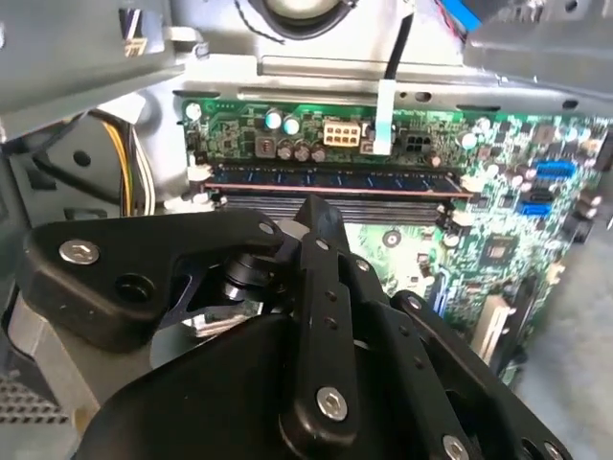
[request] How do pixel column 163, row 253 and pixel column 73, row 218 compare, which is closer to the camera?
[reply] Pixel column 163, row 253
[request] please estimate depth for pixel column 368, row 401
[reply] About 7.4 cm
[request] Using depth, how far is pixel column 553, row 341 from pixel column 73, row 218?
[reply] About 33.5 cm
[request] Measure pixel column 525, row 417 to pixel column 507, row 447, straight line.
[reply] About 1.2 cm
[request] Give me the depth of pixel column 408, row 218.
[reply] About 22.7 cm
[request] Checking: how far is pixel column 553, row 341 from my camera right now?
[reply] About 26.4 cm
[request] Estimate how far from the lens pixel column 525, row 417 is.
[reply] About 8.4 cm
